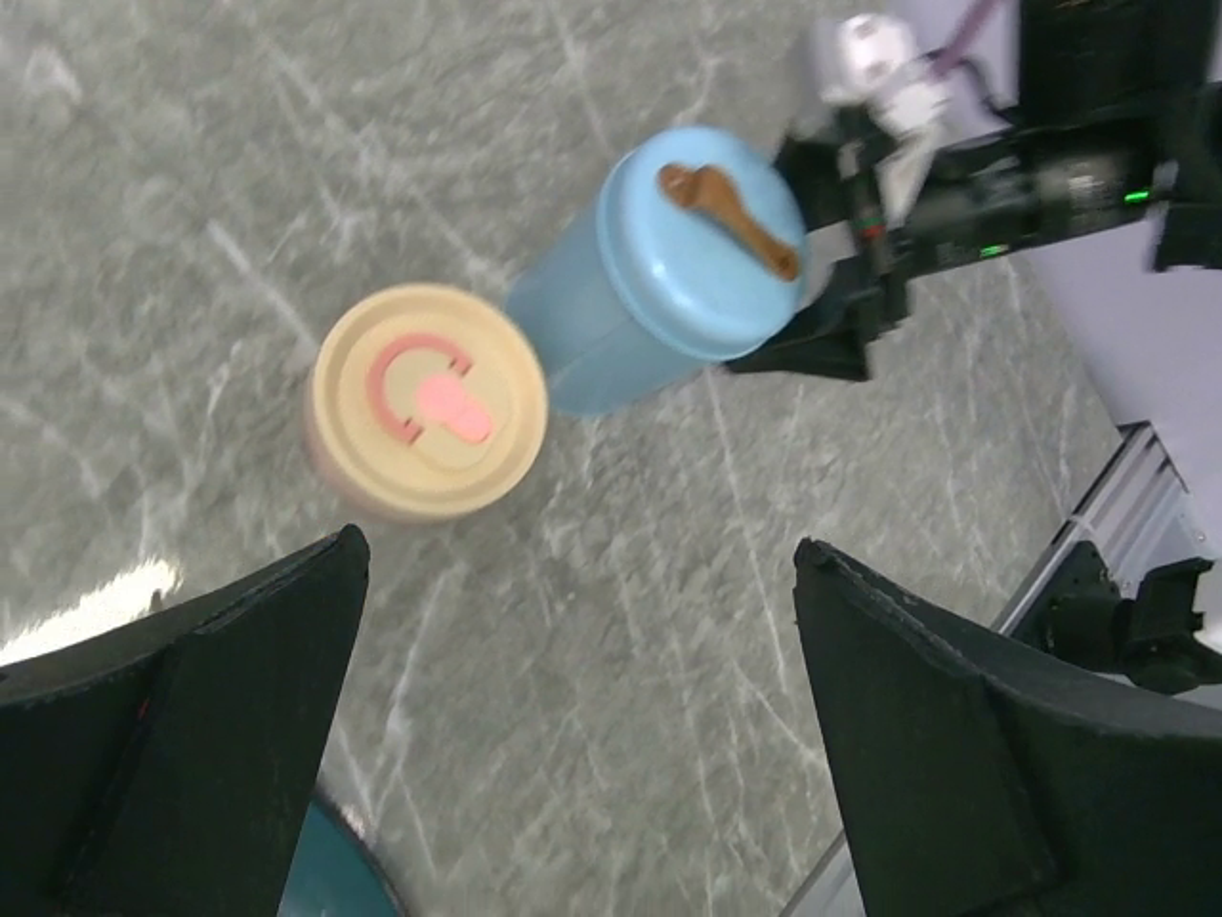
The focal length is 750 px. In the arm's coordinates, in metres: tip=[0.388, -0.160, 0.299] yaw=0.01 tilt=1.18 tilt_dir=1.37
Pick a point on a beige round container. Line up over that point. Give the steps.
Beige round container: at (430, 402)
Spot straight below the gripper: (357, 611)
Offset right in the picture ≈ 0.015 m
Offset up in the picture ≈ 0.097 m
Picture right, in the arm's axes = (cos(yaw), sin(yaw)) = (cos(0.01), sin(0.01)) = (1.000, 0.010)
Picture up, in the arm's axes = (-sin(yaw), cos(yaw)) = (-0.010, 1.000)
Move = offset right * picture right + offset up * picture up = 0.015 * (1.000, 0.010) + 0.097 * (-0.010, 1.000) = (0.014, 0.097) m
Target = tip + move = (0.388, -0.160) + (0.014, 0.097) = (0.402, -0.063) m
Distance to move = sqrt(0.014^2 + 0.097^2) = 0.098 m
Lined up already (within 0.02 m)? 0.098 >= 0.02, so no
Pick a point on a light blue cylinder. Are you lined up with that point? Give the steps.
Light blue cylinder: at (669, 268)
Spot straight below the gripper: (357, 611)
Offset right in the picture ≈ 0.090 m
Offset up in the picture ≈ 0.140 m
Picture right, in the arm's axes = (cos(yaw), sin(yaw)) = (cos(0.01), sin(0.01)) = (1.000, 0.010)
Picture up, in the arm's axes = (-sin(yaw), cos(yaw)) = (-0.010, 1.000)
Move = offset right * picture right + offset up * picture up = 0.090 * (1.000, 0.010) + 0.140 * (-0.010, 1.000) = (0.089, 0.141) m
Target = tip + move = (0.388, -0.160) + (0.089, 0.141) = (0.477, -0.019) m
Distance to move = sqrt(0.089^2 + 0.141^2) = 0.167 m
Lined up (within 0.02 m)? 0.167 >= 0.02, so no
